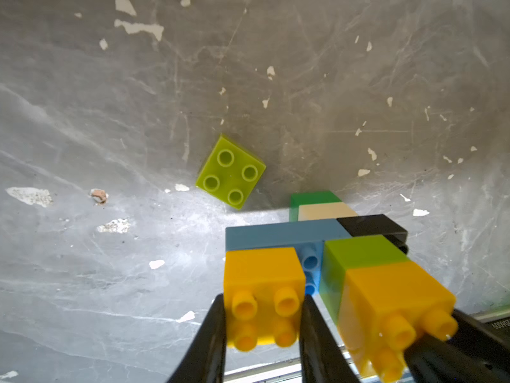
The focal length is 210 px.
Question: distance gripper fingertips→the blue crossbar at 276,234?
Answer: 3.2 cm

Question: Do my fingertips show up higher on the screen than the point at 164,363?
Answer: yes

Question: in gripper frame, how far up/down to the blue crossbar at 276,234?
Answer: up by 2.0 cm

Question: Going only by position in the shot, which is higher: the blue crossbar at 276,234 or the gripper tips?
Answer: the blue crossbar at 276,234

